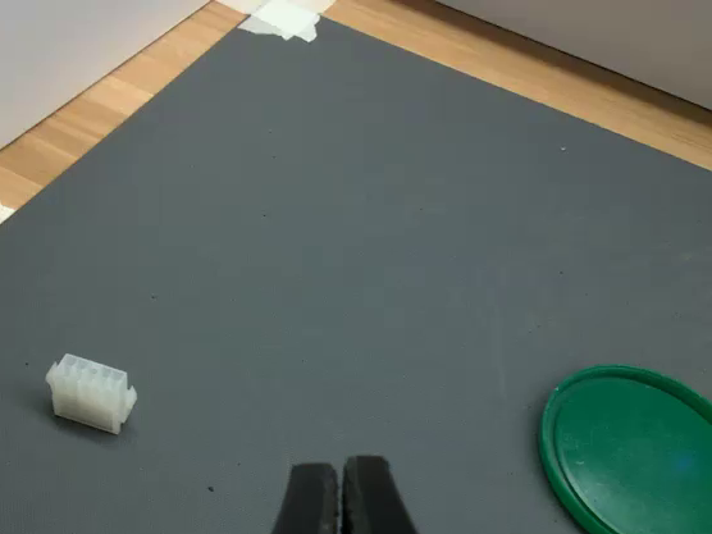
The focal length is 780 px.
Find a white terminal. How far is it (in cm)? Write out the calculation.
Position in the image: (91, 395)
Opposite edges: (45, 379), (132, 407)
Span in the image = sqrt((132 - 45)^2 + (407 - 379)^2) = 91 px
Actual span ≈ 3.1 cm
Distance = focal length * actual span / span in the image = 780 * 3.1 / 91 = 26.6 cm
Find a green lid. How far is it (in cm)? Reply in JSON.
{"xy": [631, 464], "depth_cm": 30.0}
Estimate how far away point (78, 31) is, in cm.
39.0
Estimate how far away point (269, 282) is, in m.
0.336
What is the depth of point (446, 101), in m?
0.444
